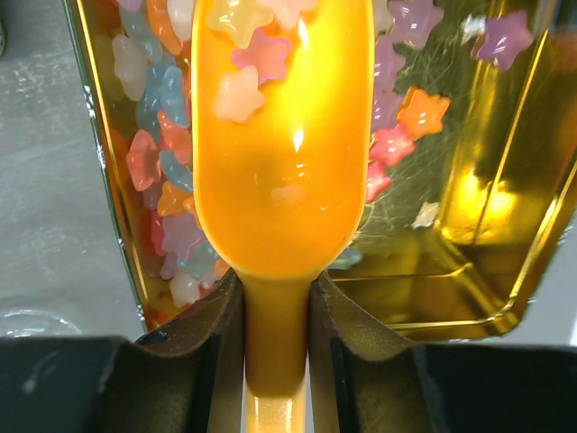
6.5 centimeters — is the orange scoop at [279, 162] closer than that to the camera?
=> no
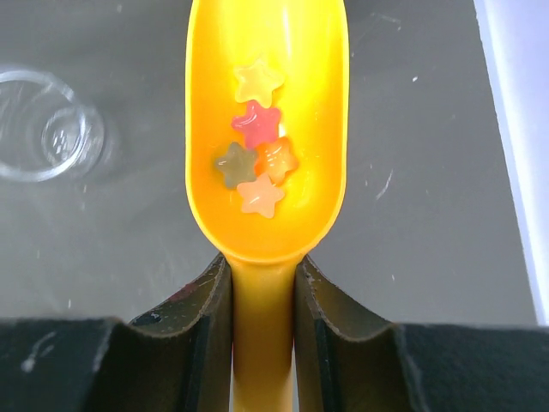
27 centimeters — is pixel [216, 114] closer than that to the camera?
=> yes
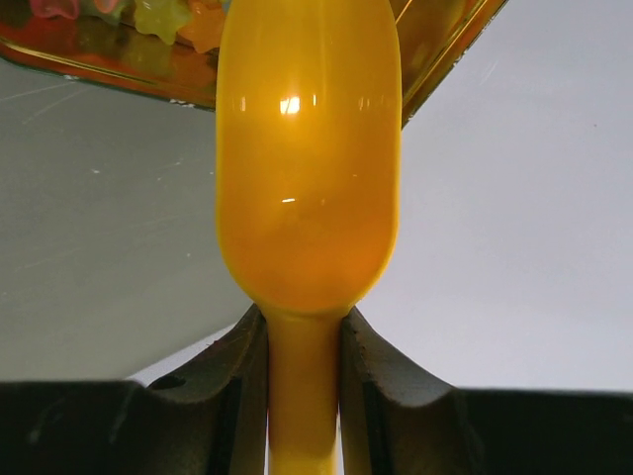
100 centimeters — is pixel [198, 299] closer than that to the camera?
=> yes
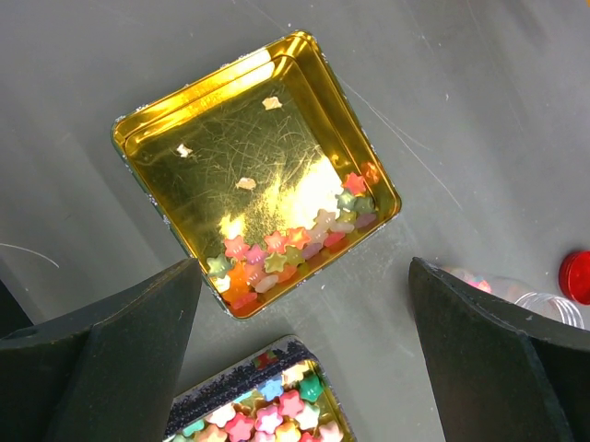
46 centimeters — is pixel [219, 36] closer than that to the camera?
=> yes
